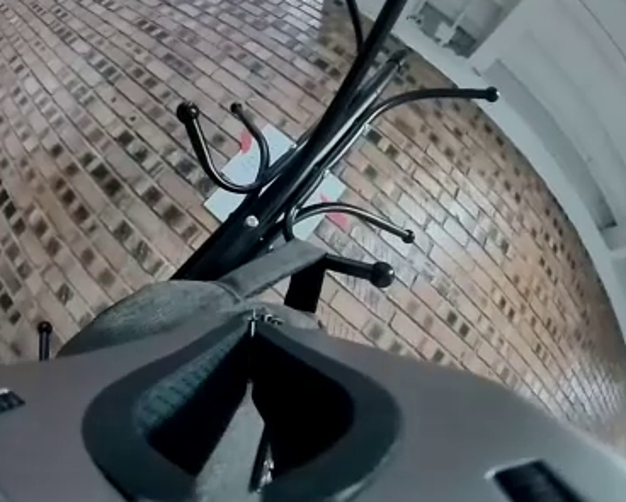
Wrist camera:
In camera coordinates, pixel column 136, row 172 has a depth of 55.0 centimetres.
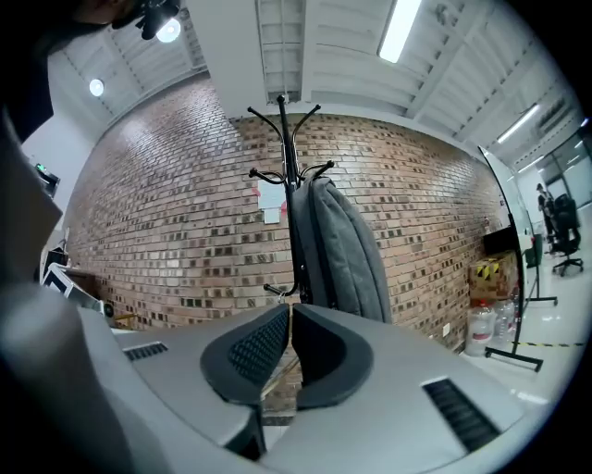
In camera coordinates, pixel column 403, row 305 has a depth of 67.9 centimetres.
